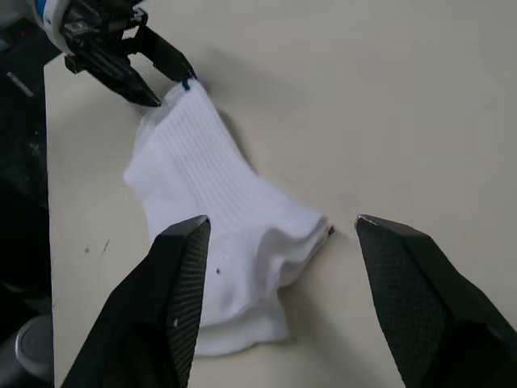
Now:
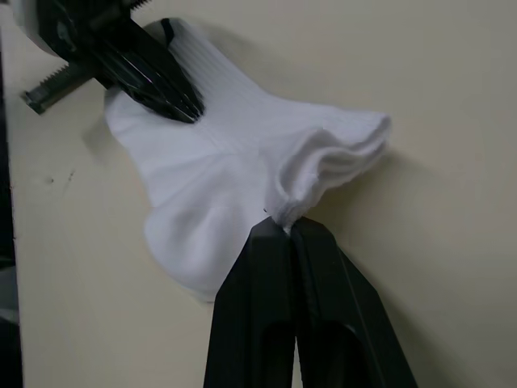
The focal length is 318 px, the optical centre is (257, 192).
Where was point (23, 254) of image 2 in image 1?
[60, 324]
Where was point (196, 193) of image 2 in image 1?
[227, 287]
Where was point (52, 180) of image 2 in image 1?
[89, 249]
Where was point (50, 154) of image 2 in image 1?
[86, 221]
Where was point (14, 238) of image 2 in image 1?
[52, 306]
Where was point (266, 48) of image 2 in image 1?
[290, 133]
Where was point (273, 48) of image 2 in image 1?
[296, 134]
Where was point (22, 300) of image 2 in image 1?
[57, 374]
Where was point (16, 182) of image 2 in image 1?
[54, 246]
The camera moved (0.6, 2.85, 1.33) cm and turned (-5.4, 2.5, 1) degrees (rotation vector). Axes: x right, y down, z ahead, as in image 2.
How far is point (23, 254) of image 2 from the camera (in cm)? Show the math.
In image 1: (60, 324)
Lens distortion: small
Without the rotation = (60, 324) rotated by (5.4, -2.5, -1) degrees = (50, 297)
Shift in y = 297 - 254 = 43 px
Pixels from centre = 297 - 192 = 105 px
Depth = (focal length * move down - pixels from centre * move ahead) / shift = (318 * 2.85 - 105 * 1.33) / 43 = (906.3 - 139.65) / 43 = 766.65 / 43 = 17.8 cm
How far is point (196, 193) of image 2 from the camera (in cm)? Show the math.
In image 1: (227, 287)
Lens distortion: small
Without the rotation = (227, 287) rotated by (5.4, -2.5, -1) degrees = (215, 256)
Shift in y = 256 - 193 = 63 px
Pixels from centre = 256 - 192 = 64 px
Depth = (focal length * move down - pixels from centre * move ahead) / shift = (318 * 2.85 - 64 * 1.33) / 63 = (906.3 - 85.12) / 63 = 821.18 / 63 = 13.0 cm
